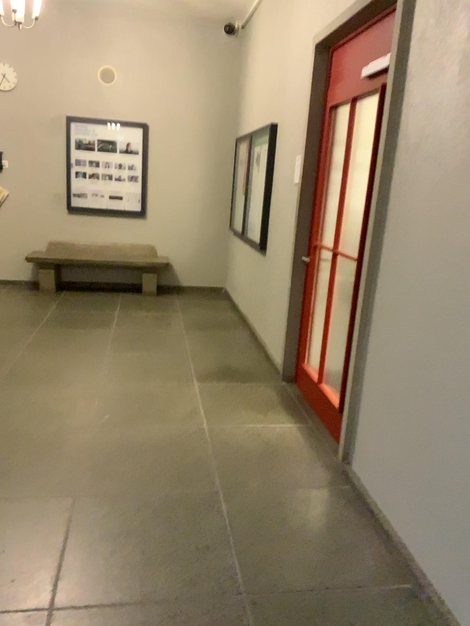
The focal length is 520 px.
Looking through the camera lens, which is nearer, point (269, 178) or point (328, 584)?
point (328, 584)

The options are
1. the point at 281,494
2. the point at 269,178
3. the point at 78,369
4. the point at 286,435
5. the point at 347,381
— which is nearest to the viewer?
the point at 281,494

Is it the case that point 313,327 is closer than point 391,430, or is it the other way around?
point 391,430

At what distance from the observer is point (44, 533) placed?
2.17 meters

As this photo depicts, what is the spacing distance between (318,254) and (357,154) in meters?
0.78

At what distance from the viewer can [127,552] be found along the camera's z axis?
2088mm

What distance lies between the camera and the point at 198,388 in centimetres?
380

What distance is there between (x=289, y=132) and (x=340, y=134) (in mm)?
1050

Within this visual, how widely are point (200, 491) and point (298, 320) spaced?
5.68 feet

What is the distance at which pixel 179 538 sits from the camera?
7.21 feet

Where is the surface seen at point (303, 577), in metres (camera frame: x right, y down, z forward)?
(0.27, 1.06, 2.03)

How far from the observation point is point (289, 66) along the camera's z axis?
427 centimetres

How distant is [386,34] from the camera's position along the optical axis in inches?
105

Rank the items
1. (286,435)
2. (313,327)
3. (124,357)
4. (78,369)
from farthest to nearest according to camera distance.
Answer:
(124,357) > (78,369) > (313,327) > (286,435)

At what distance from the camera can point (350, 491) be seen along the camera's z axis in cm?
260

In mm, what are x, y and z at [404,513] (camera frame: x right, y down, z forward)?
(713, 872, 2180)

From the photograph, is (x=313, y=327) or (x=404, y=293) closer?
(x=404, y=293)

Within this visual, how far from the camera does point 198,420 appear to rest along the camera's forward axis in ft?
10.8

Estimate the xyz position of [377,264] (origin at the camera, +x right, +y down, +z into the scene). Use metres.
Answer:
(0.69, -0.20, 2.50)

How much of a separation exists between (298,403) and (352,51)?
2.30 metres

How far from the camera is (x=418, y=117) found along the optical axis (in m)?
2.18

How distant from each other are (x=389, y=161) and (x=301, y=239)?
4.73 feet

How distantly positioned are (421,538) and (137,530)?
1.16 m
